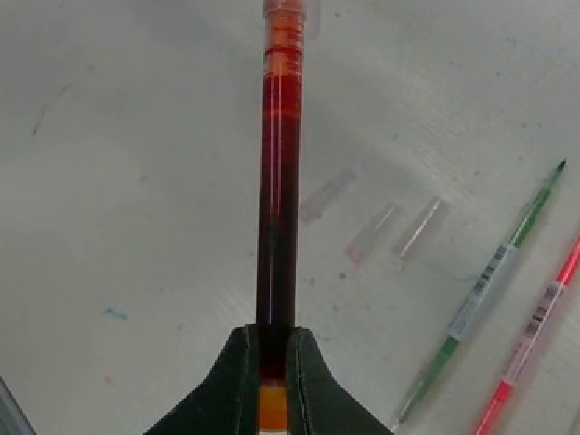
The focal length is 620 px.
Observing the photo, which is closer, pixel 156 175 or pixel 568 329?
pixel 568 329

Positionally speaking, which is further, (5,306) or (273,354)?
(5,306)

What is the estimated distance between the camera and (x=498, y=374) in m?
0.265

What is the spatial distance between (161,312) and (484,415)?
0.172 m

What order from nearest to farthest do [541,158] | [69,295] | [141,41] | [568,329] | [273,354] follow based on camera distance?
[273,354], [568,329], [541,158], [69,295], [141,41]

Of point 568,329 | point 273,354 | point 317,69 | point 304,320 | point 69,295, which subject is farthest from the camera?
point 69,295

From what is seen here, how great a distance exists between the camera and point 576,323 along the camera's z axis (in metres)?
0.260

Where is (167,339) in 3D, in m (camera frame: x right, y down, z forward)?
(-0.066, 0.065, 0.328)

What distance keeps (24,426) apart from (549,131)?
321 millimetres

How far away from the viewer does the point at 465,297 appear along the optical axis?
10.98 inches

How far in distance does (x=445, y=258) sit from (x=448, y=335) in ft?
0.118

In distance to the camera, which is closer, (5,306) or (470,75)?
(470,75)

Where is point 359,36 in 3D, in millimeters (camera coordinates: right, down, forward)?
(37, -97, 331)

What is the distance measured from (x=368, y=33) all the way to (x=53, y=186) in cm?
21.3

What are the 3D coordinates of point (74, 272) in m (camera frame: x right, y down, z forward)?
(-0.128, 0.032, 0.361)

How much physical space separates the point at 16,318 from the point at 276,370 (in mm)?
286

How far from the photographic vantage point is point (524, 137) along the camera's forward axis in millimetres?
287

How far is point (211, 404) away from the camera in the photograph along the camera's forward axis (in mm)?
94

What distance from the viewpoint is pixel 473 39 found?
308mm

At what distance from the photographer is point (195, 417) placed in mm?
89

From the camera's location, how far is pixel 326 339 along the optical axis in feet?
0.974

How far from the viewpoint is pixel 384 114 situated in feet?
1.033

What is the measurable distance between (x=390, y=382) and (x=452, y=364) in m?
0.030
